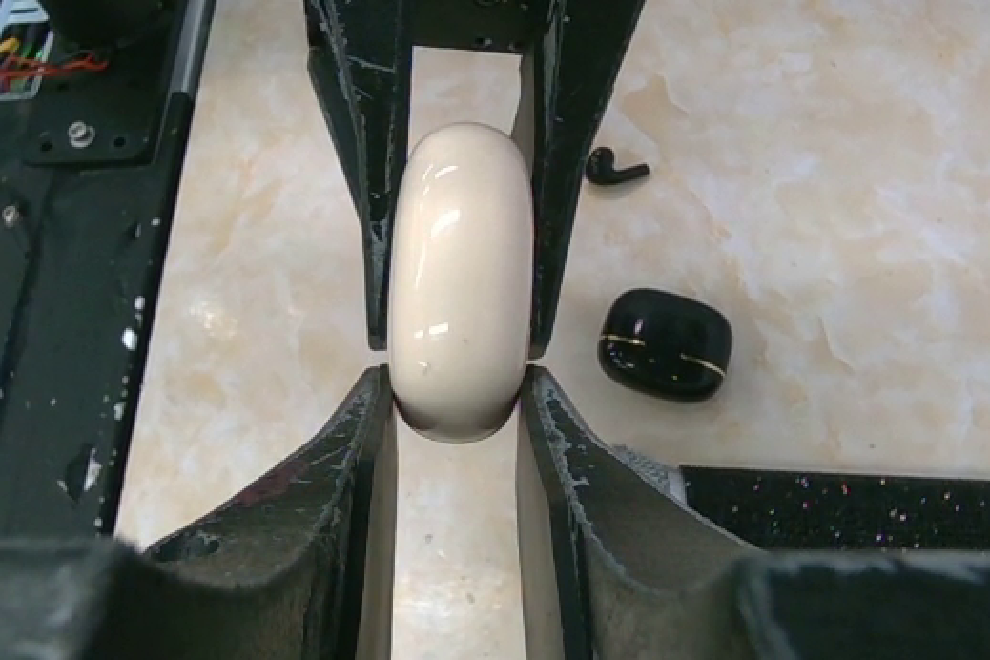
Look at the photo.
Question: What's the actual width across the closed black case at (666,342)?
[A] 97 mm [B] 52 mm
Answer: [B]

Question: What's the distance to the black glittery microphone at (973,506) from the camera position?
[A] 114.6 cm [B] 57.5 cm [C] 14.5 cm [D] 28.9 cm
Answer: [D]

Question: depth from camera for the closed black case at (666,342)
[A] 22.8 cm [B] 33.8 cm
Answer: [B]

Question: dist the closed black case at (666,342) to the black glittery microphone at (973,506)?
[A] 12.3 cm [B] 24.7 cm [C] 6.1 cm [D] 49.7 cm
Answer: [A]

